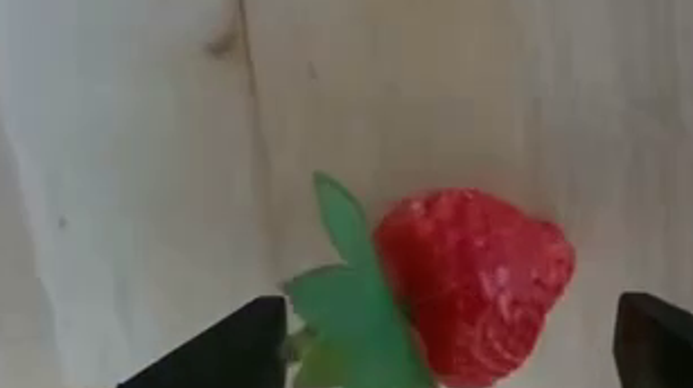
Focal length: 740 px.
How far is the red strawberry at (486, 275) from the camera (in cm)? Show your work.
Actual span ≈ 2.8 cm
Opposite edges: (446, 191), (525, 358)
Span in the image = sqrt((525 - 446)^2 + (358 - 191)^2) = 185 px
Depth = focal length * actual span / span in the image = 740 * 2.8 / 185 = 11.2 cm
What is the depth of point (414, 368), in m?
0.112
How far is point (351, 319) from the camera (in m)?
0.111
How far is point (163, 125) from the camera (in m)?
0.127
